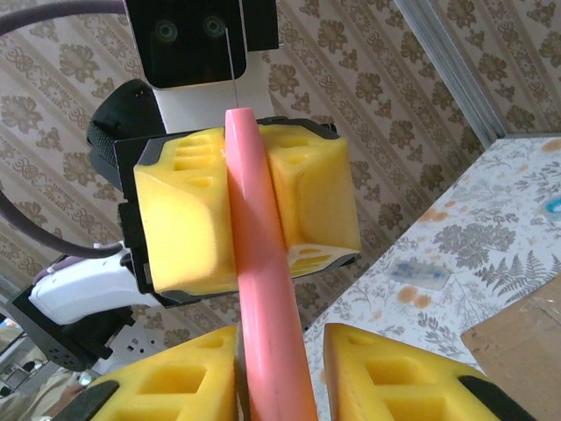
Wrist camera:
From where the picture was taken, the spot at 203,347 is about 0.077 m away.
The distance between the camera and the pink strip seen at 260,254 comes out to 0.070 m.
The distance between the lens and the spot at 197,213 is 0.070 m.
